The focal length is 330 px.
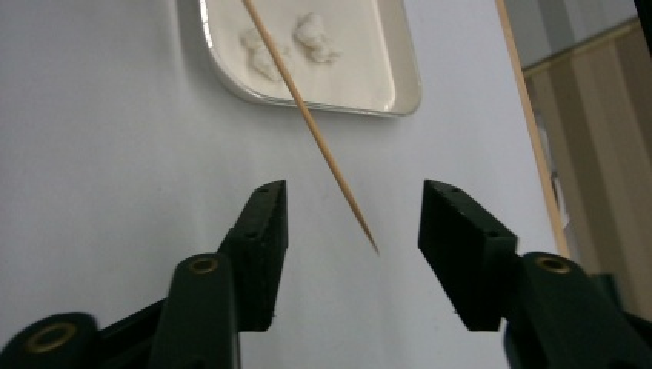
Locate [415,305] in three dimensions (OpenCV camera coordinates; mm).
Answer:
(58, 76, 210)

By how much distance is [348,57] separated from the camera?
0.22 m

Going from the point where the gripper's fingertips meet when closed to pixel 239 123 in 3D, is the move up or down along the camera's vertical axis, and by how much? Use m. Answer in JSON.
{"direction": "up", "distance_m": 0.038}

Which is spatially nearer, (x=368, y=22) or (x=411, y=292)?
(x=411, y=292)

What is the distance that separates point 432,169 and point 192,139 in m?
0.17

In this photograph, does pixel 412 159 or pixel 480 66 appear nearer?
pixel 412 159

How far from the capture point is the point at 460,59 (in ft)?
1.04

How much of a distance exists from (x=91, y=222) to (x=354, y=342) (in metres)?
0.13

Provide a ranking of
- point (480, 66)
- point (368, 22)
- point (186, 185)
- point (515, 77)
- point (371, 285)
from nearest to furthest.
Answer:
point (186, 185)
point (371, 285)
point (368, 22)
point (480, 66)
point (515, 77)

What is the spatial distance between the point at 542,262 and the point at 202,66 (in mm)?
153

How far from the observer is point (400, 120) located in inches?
9.44

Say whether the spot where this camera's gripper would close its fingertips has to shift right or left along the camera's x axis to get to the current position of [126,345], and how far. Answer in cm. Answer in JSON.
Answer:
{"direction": "left", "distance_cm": 4.4}

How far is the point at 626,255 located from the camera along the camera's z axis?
3.580 feet

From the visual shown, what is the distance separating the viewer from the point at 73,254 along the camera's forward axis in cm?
11.2

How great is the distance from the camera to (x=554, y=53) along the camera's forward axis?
1.19m

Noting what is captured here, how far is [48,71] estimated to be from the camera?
0.12 metres

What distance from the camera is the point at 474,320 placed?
2.95 inches

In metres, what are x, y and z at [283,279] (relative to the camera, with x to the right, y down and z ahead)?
(-0.019, 0.045, 0.158)

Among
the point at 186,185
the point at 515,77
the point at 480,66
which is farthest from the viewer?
the point at 515,77

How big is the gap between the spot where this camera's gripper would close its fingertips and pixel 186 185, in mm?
73

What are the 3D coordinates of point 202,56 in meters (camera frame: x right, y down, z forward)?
(-0.058, -0.061, 0.157)

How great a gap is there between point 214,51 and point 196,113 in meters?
0.03

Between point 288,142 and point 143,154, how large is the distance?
7.0cm

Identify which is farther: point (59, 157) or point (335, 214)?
point (335, 214)

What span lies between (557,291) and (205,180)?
0.13 metres

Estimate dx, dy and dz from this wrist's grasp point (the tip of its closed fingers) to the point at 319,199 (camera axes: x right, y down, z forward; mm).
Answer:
(-12, -1, 69)

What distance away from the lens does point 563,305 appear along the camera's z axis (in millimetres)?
55
